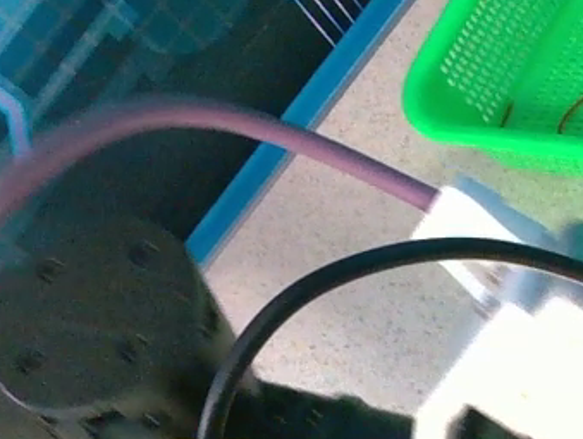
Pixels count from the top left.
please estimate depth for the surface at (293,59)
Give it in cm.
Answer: About 80.3 cm
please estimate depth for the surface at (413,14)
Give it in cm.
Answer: About 75.5 cm
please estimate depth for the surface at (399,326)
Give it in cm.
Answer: About 55.0 cm
